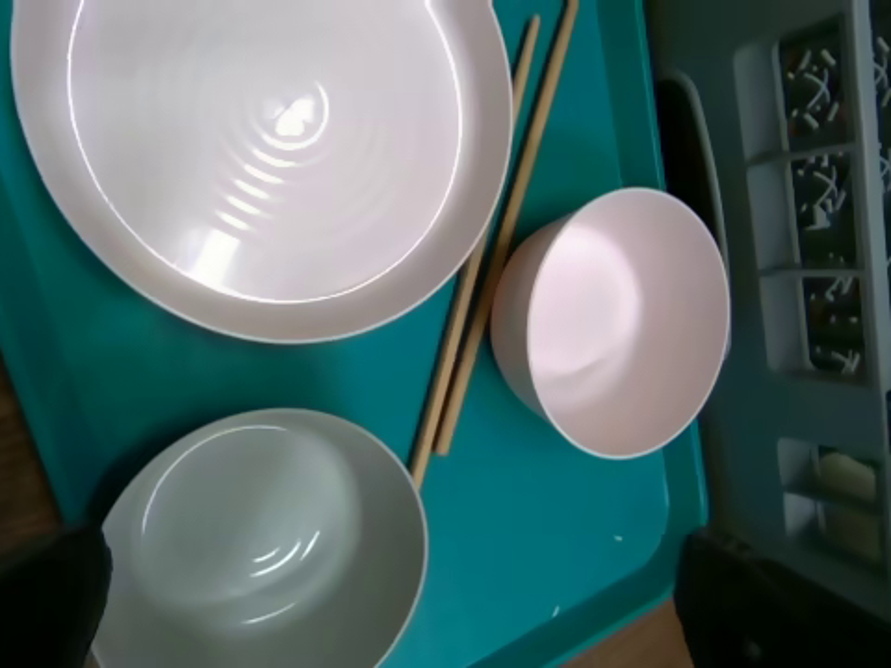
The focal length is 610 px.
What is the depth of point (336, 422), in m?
0.236
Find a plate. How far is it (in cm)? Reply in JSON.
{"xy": [264, 151], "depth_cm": 24.0}
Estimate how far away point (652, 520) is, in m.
0.350
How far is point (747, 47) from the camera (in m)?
0.269
